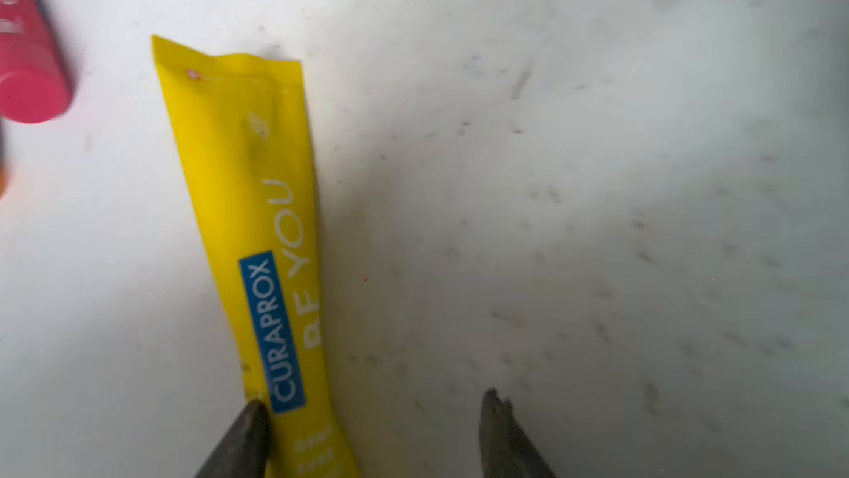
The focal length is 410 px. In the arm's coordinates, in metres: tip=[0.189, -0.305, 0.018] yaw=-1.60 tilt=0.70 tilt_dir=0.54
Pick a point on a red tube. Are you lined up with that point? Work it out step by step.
Red tube: at (22, 66)
Spot straight below the gripper: (387, 399)
Offset right in the picture ≈ -0.154 m
Offset up in the picture ≈ 0.104 m
Picture right, in the arm's axes = (cos(yaw), sin(yaw)) = (cos(-1.60), sin(-1.60)) = (-0.029, -1.000)
Picture up, in the arm's axes = (-sin(yaw), cos(yaw)) = (1.000, -0.029)
Move = offset right × picture right + offset up × picture up = -0.154 × (-0.029, -1.000) + 0.104 × (1.000, -0.029) = (0.108, 0.151) m
New position = tip + move = (0.189, -0.305) + (0.108, 0.151) = (0.297, -0.154) m
Distance to move = √(0.108² + 0.151²) = 0.186 m
Lined up (within 0.02 m)? 0.186 ≥ 0.02, so no
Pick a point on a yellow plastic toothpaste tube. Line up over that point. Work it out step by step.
Yellow plastic toothpaste tube: at (236, 104)
Spot straight below the gripper: (387, 399)
Offset right in the picture ≈ -0.033 m
Offset up in the picture ≈ 0.072 m
Picture right, in the arm's axes = (cos(yaw), sin(yaw)) = (cos(-1.60), sin(-1.60)) = (-0.029, -1.000)
Picture up, in the arm's axes = (-sin(yaw), cos(yaw)) = (1.000, -0.029)
Move = offset right × picture right + offset up × picture up = -0.033 × (-0.029, -1.000) + 0.072 × (1.000, -0.029) = (0.073, 0.031) m
New position = tip + move = (0.189, -0.305) + (0.073, 0.031) = (0.262, -0.274) m
Distance to move = √(0.073² + 0.031²) = 0.079 m
Lined up already (within 0.02 m)? 0.079 ≥ 0.02, so no
